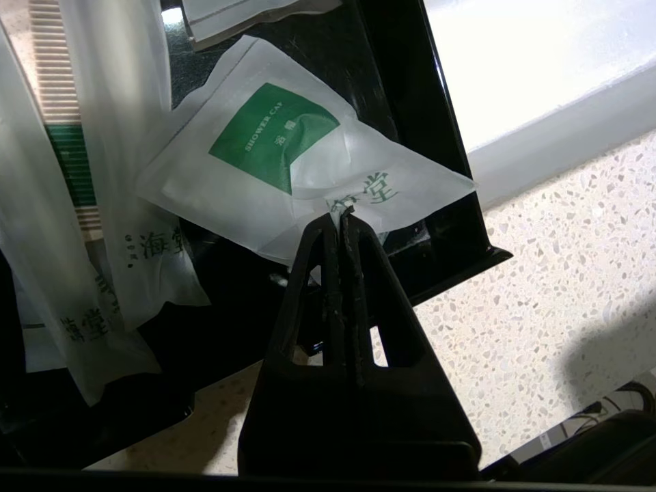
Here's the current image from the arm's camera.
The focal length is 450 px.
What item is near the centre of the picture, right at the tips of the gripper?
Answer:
A shower cap sachet
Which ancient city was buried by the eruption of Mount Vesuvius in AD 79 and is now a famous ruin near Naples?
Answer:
Pompeii
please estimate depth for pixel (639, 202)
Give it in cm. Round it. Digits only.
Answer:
26
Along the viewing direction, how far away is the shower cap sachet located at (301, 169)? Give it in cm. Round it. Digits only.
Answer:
15
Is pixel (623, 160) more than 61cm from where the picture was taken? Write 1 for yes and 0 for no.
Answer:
0
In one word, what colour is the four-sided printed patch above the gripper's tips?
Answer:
Green
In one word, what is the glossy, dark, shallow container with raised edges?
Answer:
Tray
